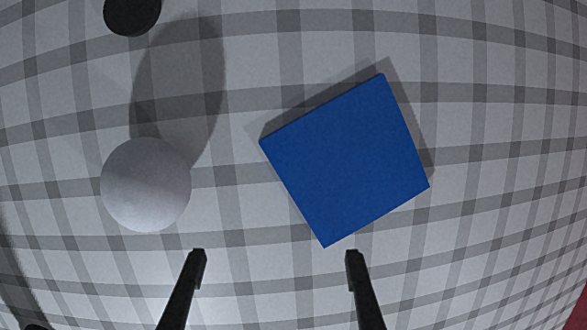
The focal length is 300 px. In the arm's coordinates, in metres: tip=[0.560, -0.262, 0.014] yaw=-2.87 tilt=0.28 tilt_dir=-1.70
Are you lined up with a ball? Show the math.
Ball: at (145, 184)
Where the gripper would land: (268, 182)
Gap right in the picture ≈ -0.069 m
Gap up in the picture ≈ 0.022 m
Picture right, in the arm's axes = (cos(yaw), sin(yaw)) = (cos(-2.87), sin(-2.87)) = (-0.963, -0.268)
Picture up, in the arm's axes = (-sin(yaw), cos(yaw)) = (0.268, -0.963)
Move = gap right · picture right + gap up · picture up = -0.069 · (-0.963, -0.268) + 0.022 · (0.268, -0.963) = (0.072, -0.003) m
Target = tip + move = (0.560, -0.262) + (0.072, -0.003) = (0.632, -0.265) m
Length of the move = √(0.072² + (-0.003)²) = 0.072 m
Lined up (within 0.02 m)? 0.072 ≥ 0.02, so no
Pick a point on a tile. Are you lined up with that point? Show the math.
Tile: at (348, 160)
Where the gripper would land: (268, 182)
Gap right in the picture ≈ 0.056 m
Gap up in the picture ≈ 0.017 m
Picture right, in the arm's axes = (cos(yaw), sin(yaw)) = (cos(-2.87), sin(-2.87)) = (-0.963, -0.268)
Picture up, in the arm's axes = (-sin(yaw), cos(yaw)) = (0.268, -0.963)
Move = gap right · picture right + gap up · picture up = 0.056 · (-0.963, -0.268) + 0.017 · (0.268, -0.963) = (-0.049, -0.031) m
Target = tip + move = (0.560, -0.262) + (-0.049, -0.031) = (0.511, -0.293) m
Length of the move = √((-0.049)² + (-0.031)²) = 0.058 m
Lined up (within 0.02 m)? 0.058 ≥ 0.02, so no
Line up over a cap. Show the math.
Cap: at (131, 16)
Where the gripper would land: (268, 182)
Gap right in the picture ≈ -0.088 m
Gap up in the picture ≈ 0.123 m
Picture right, in the arm's axes = (cos(yaw), sin(yaw)) = (cos(-2.87), sin(-2.87)) = (-0.963, -0.268)
Picture up, in the arm's axes = (-sin(yaw), cos(yaw)) = (0.268, -0.963)
Move = gap right · picture right + gap up · picture up = -0.088 · (-0.963, -0.268) + 0.123 · (0.268, -0.963) = (0.118, -0.095) m
Target = tip + move = (0.560, -0.262) + (0.118, -0.095) = (0.678, -0.357) m
Length of the move = √(0.118² + (-0.095)²) = 0.151 m
Lined up before the move (within 0.02 m)? 0.151 ≥ 0.02, so no
